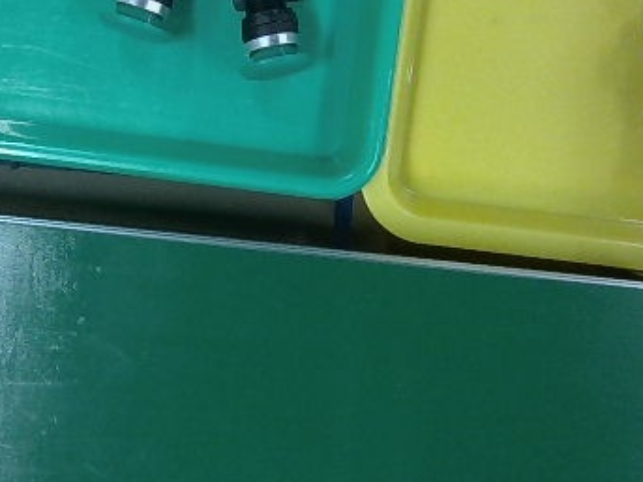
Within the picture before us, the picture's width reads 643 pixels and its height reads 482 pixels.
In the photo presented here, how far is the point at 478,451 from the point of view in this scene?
43.6 centimetres

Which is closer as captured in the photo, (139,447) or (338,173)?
(139,447)

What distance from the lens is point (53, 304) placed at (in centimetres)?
41.3

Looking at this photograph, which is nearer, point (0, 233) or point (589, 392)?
point (0, 233)

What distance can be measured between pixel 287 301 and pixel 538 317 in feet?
0.403

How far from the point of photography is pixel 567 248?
0.471 meters

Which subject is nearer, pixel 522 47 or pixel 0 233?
pixel 0 233

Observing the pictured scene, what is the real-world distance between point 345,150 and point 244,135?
2.22 inches

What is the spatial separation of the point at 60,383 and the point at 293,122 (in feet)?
0.602

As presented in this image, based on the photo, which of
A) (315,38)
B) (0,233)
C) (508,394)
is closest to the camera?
(0,233)

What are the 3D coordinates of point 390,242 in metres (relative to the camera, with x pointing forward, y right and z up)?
(0.492, 0.039, -0.001)

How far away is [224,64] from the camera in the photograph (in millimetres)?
472

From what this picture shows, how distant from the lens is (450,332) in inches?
16.89

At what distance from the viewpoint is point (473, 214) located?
47.8 cm

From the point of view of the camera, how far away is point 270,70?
0.474 meters

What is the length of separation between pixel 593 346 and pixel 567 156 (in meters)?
0.114

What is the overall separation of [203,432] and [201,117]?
16.9 cm

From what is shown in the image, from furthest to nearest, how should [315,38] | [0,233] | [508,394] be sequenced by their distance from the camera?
[315,38], [508,394], [0,233]

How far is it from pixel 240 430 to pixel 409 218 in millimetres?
139

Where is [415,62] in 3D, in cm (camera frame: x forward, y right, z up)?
(47.8, 5.1, 9.7)

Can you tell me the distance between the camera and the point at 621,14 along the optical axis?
488mm

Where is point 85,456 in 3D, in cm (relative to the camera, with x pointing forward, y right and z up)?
(42.2, -11.5, -10.5)

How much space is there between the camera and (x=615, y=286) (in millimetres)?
433
